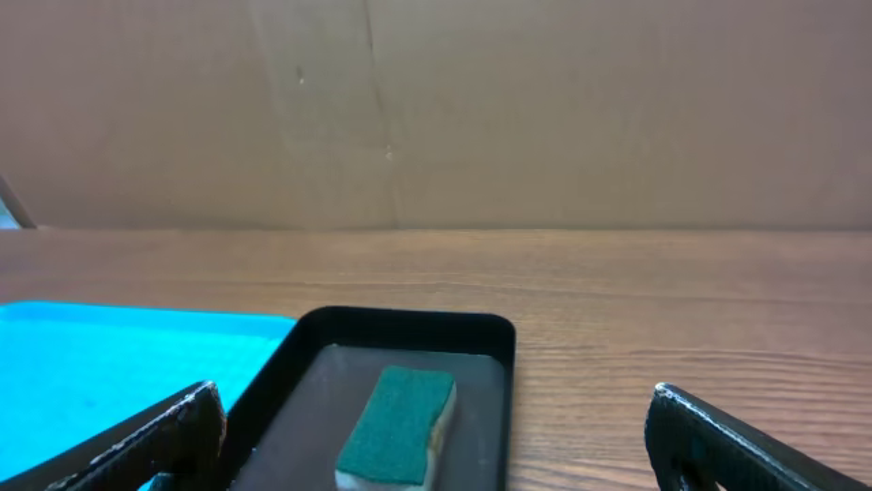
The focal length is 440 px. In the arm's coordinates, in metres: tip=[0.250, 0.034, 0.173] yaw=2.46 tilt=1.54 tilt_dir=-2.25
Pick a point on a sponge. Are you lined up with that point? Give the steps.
Sponge: pixel (398, 426)
Going straight down, the gripper lands: below the image
Error right in the image: about -0.034 m
Error up in the image: about 0.134 m
Image right, in the arm's axes = (cos(yaw), sin(yaw)) = (cos(2.46), sin(2.46)) = (-0.777, 0.630)
Image up, in the arm's axes = (-sin(yaw), cos(yaw)) = (-0.630, -0.777)
Move = error right * image right + error up * image up = -0.034 * (-0.777, 0.630) + 0.134 * (-0.630, -0.777) = (-0.058, -0.126) m
New position = tip + move = (0.250, 0.034) + (-0.058, -0.126) = (0.192, -0.092) m
Length of the move = sqrt((-0.058)^2 + (-0.126)^2) = 0.139 m
Lined up (within 0.02 m)? 0.139 >= 0.02, so no
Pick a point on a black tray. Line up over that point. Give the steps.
Black tray: pixel (410, 328)
Going straight down, the gripper lands: below the image
Error right in the image: about -0.033 m
Error up in the image: about 0.249 m
Image right, in the arm's axes = (cos(yaw), sin(yaw)) = (cos(2.46), sin(2.46)) = (-0.777, 0.630)
Image up, in the arm's axes = (-sin(yaw), cos(yaw)) = (-0.630, -0.777)
Move = error right * image right + error up * image up = -0.033 * (-0.777, 0.630) + 0.249 * (-0.630, -0.777) = (-0.131, -0.214) m
New position = tip + move = (0.250, 0.034) + (-0.131, -0.214) = (0.119, -0.180) m
Length of the move = sqrt((-0.131)^2 + (-0.214)^2) = 0.251 m
Already lined up (within 0.02 m)? 0.251 >= 0.02, so no
